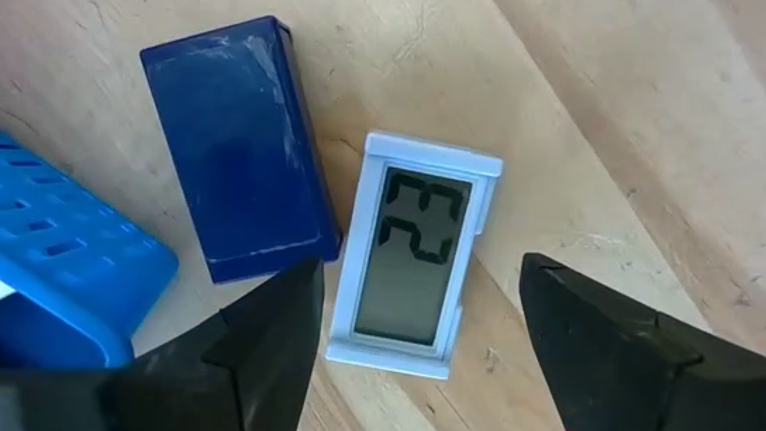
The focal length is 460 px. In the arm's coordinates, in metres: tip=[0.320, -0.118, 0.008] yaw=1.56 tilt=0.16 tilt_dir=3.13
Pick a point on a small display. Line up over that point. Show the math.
Small display: at (414, 251)
Spot straight below the gripper: (422, 255)
Gap right in the picture ~ -0.002 m
Gap up in the picture ~ 0.001 m
Picture right, in the arm's axes = (cos(yaw), sin(yaw)) = (cos(1.56), sin(1.56)) = (0.011, 1.000)
Picture up, in the arm's axes = (-sin(yaw), cos(yaw)) = (-1.000, 0.011)
Move = gap right * picture right + gap up * picture up = -0.002 * (0.011, 1.000) + 0.001 * (-1.000, 0.011) = (-0.001, -0.002) m
Goal = tip + move = (0.320, -0.118) + (-0.001, -0.002) = (0.319, -0.120) m
Distance to move = sqrt((-0.001)**2 + (-0.002)**2) = 0.002 m
Lined up to begin with (within 0.02 m)? 0.002 < 0.02, so yes
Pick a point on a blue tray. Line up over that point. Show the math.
Blue tray: at (14, 258)
Spot straight below the gripper: (422, 255)
Gap right in the picture ~ -0.072 m
Gap up in the picture ~ 0.014 m
Picture right, in the arm's axes = (cos(yaw), sin(yaw)) = (cos(1.56), sin(1.56)) = (0.011, 1.000)
Picture up, in the arm's axes = (-sin(yaw), cos(yaw)) = (-1.000, 0.011)
Move = gap right * picture right + gap up * picture up = -0.072 * (0.011, 1.000) + 0.014 * (-1.000, 0.011) = (-0.015, -0.072) m
Goal = tip + move = (0.320, -0.118) + (-0.015, -0.072) = (0.305, -0.190) m
Distance to move = sqrt((-0.015)**2 + (-0.072)**2) = 0.074 m
Lined up to begin with (within 0.02 m)? 0.074 >= 0.02, so no
